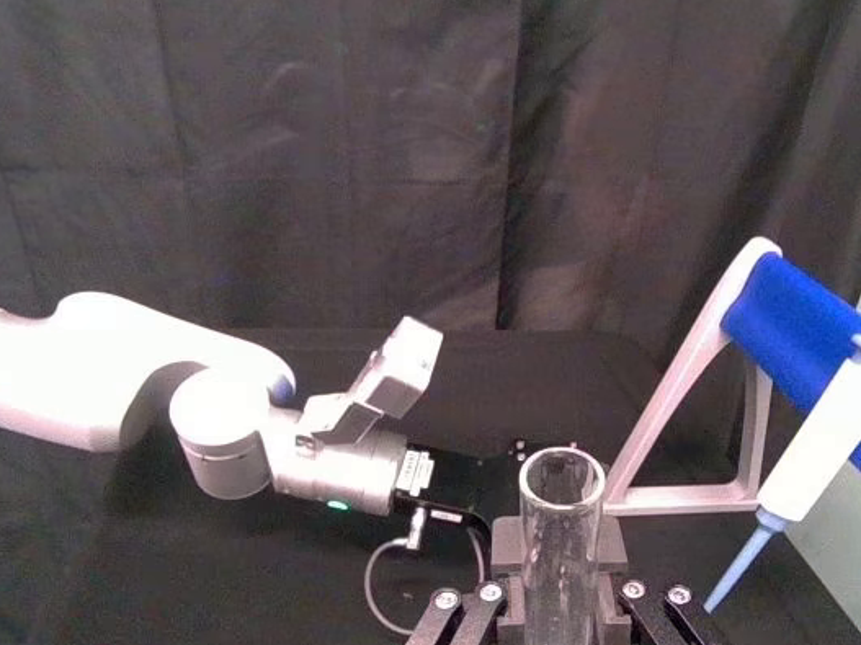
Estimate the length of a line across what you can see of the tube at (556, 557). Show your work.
Actual span ≈ 1.8 cm
Endpoints: (523, 557), (597, 557)
Apparent span = 597 - 523 = 74 px
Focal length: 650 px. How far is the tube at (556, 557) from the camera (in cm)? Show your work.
Distance = focal length · actual span / apparent span = 650 · 1.8 / 74 = 15.8 cm
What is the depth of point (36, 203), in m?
0.724
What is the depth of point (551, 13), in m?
0.709
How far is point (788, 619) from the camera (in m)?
0.517
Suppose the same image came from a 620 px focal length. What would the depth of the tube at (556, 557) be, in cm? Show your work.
Distance = focal length · actual span / apparent span = 620 · 1.8 / 74 = 15.1 cm
